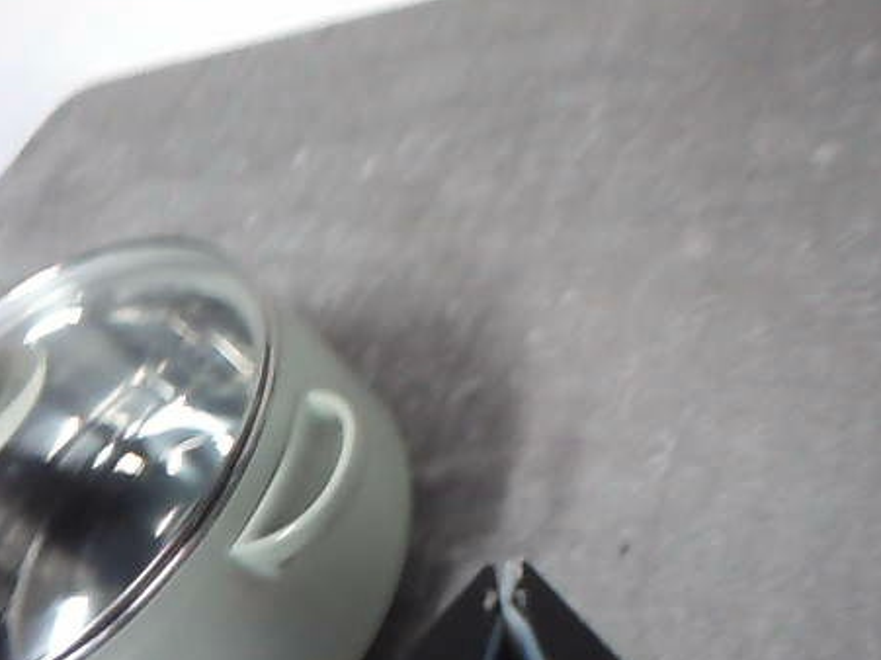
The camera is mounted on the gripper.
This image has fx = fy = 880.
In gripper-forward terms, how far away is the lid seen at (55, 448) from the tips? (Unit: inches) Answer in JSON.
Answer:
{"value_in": 11.1}
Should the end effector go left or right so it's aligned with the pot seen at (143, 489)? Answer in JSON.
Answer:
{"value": "left"}
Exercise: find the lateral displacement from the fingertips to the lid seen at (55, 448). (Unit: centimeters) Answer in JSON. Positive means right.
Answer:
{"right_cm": -22.0}
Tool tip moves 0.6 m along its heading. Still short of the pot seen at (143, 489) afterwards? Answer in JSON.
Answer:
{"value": false}
